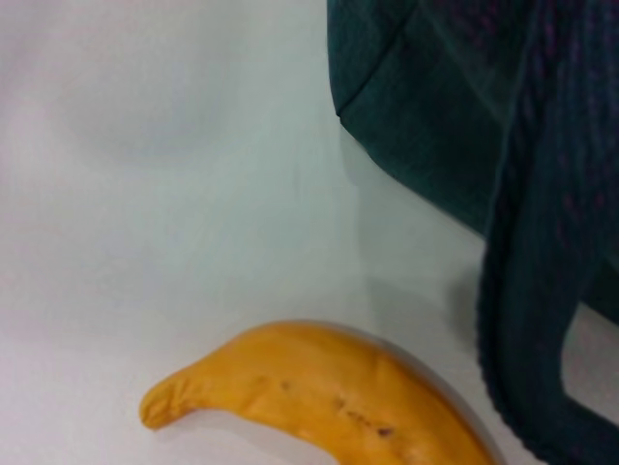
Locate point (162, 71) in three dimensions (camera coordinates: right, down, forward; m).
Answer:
(-0.056, -0.059, 0.215)

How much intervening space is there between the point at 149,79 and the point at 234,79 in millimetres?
31

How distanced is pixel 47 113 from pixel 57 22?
0.036m

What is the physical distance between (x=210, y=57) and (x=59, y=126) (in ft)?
0.192

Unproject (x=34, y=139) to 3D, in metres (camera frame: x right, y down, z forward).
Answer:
(-0.098, -0.033, 0.206)

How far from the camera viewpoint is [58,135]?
207 mm

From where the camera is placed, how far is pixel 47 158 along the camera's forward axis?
206mm

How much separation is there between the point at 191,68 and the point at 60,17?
0.172 ft

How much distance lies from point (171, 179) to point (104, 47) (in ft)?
0.185

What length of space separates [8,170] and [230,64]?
0.281 ft

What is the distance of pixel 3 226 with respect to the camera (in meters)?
0.204

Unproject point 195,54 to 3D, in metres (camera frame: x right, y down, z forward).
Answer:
(-0.044, -0.066, 0.217)

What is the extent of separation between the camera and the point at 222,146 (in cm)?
20.9

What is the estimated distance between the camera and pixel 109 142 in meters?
0.208

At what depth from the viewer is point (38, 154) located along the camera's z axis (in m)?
0.206

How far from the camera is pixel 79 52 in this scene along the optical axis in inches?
8.48

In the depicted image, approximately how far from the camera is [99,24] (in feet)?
0.716

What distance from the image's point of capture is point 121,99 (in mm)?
212
